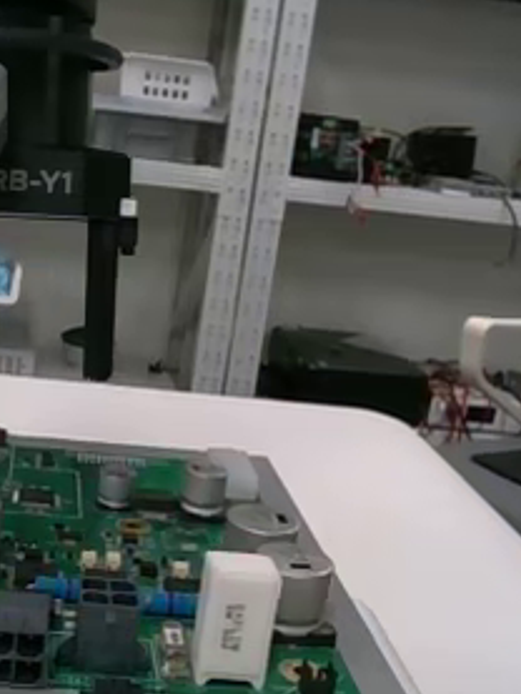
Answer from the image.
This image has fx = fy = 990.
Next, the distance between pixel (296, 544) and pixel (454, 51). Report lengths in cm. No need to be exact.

approximately 307 cm

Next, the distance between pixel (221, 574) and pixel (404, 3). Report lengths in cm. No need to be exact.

approximately 306 cm

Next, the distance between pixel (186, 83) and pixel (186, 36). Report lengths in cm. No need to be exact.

approximately 31 cm

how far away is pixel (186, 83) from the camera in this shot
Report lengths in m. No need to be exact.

approximately 2.61 m

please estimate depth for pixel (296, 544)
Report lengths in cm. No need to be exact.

approximately 23 cm

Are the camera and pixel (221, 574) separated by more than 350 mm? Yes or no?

no

